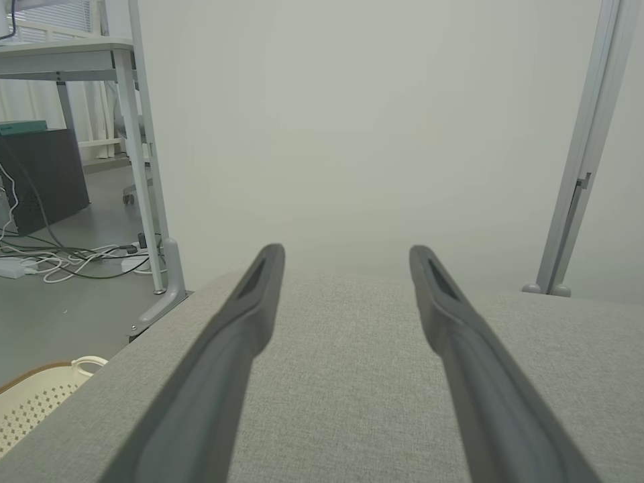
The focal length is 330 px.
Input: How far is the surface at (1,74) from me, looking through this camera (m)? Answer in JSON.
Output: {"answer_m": 1.195}
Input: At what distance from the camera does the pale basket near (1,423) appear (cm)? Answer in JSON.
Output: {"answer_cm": 59.0}
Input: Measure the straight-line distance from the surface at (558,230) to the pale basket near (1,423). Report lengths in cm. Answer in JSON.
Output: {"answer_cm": 111.9}
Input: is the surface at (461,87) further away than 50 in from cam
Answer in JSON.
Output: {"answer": false}
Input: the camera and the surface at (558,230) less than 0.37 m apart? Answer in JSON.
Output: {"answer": false}
